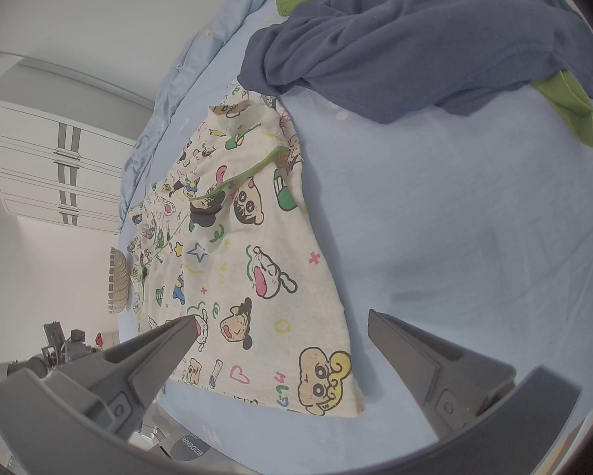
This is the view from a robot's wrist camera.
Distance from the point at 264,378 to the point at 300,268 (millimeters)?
100
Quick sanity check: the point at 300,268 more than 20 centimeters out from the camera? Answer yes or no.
no
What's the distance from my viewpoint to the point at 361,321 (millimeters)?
104
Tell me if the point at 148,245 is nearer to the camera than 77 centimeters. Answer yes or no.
yes
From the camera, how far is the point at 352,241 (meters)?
0.117
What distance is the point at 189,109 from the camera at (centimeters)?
37.8
